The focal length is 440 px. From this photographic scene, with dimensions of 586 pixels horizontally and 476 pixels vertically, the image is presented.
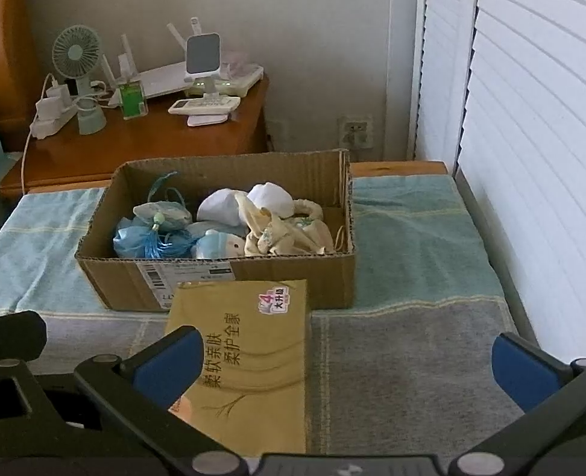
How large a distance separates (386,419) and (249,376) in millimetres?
100

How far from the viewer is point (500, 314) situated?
13.25 inches

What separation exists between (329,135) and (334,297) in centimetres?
81.2

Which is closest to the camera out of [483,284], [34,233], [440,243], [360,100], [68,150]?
[483,284]

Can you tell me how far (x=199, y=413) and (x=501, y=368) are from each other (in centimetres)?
17.4

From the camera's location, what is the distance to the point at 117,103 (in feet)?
2.933

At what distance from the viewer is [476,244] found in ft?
1.341

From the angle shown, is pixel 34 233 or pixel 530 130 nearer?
pixel 530 130

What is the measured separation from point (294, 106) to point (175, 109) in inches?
13.78

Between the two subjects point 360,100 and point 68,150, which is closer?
point 68,150

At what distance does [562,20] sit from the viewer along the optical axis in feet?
0.814

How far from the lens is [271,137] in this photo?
1.108 metres

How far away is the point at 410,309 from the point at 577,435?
0.974 feet

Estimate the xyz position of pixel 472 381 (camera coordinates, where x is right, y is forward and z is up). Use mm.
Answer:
(125, 291, -103)

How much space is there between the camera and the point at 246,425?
0.758ft

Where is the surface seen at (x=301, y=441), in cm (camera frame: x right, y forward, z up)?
(0.2, 22.2, -10.8)

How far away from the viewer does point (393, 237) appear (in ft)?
1.374

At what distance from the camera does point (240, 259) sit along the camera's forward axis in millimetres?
329

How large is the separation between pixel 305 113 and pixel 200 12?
35.4cm

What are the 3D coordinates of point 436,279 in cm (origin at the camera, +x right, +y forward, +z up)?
(12.3, 37.3, -3.6)

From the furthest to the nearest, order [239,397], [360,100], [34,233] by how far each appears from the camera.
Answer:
[360,100] > [34,233] > [239,397]

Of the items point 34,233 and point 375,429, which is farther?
point 34,233

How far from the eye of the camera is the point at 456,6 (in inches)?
23.28
